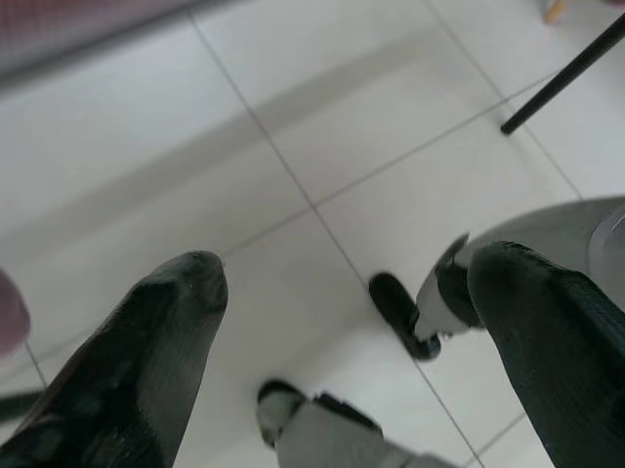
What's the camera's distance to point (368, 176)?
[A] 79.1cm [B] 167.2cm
[A]
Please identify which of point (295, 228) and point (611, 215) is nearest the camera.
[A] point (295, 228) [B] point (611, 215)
[B]
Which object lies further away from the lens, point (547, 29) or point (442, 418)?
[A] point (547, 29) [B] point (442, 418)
[A]
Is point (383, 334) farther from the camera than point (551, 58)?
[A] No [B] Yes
[A]
